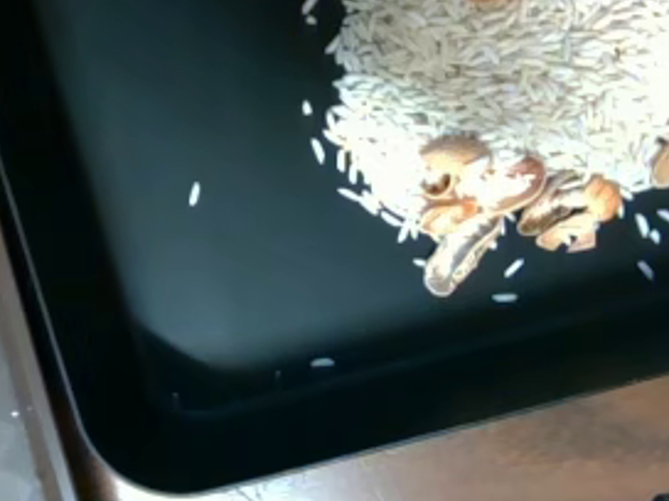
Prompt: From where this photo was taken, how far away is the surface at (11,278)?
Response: 0.223 meters.

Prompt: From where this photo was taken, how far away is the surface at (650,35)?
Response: 0.226 meters.

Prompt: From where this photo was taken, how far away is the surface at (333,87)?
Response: 0.226 meters.

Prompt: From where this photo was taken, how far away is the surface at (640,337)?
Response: 0.225 meters.

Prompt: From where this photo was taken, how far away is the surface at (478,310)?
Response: 0.233 meters.

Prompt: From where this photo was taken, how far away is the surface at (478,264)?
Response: 0.232 meters.

